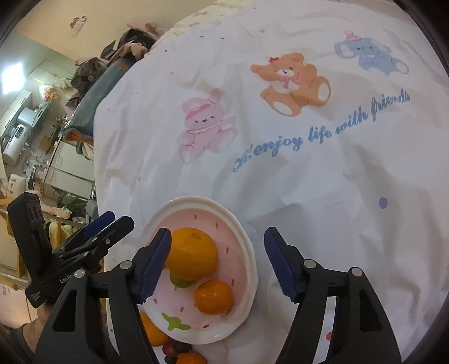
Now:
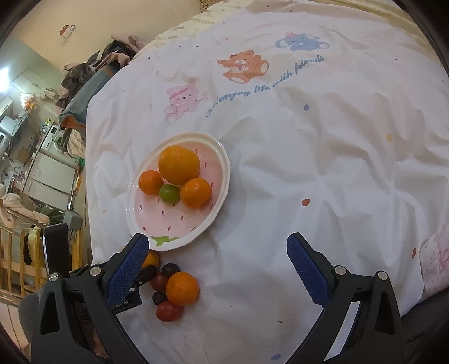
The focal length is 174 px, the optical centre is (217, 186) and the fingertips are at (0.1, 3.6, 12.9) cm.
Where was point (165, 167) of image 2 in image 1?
[173, 261]
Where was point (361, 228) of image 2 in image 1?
out of view
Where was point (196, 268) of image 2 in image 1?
[207, 354]
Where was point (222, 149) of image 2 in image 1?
[249, 247]
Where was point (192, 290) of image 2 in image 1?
out of view
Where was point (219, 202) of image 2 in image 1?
[239, 316]
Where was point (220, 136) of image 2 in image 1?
[251, 217]
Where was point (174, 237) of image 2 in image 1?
[186, 325]
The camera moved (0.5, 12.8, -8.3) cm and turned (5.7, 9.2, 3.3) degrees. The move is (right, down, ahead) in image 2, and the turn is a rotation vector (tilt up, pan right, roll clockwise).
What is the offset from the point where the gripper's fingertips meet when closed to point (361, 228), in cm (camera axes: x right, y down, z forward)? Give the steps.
Same point in image 1: out of view, so can't triangulate
Depth ≈ 12.2 cm
Right of the camera ≈ 14.1 cm
Down from the camera ≈ 4.1 cm
From the fingertips = (right, down, depth) − fingertips = (14.1, 4.1, 12.2) − (0.1, 3.6, 12.9) = (14.0, 0.5, -0.7) cm
If I closed now, would that point be between the fingertips? no
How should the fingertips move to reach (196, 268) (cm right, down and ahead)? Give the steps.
Same point in image 1: (207, 354)
Lens distortion: too large to triangulate
Depth ≈ 20.2 cm
Right of the camera ≈ -2.7 cm
Down from the camera ≈ 10.4 cm
From the fingertips = (right, down, depth) − fingertips = (-2.7, 10.4, 20.2) − (0.1, 3.6, 12.9) = (-2.8, 6.8, 7.3) cm
If I closed now, would that point be between the fingertips? no
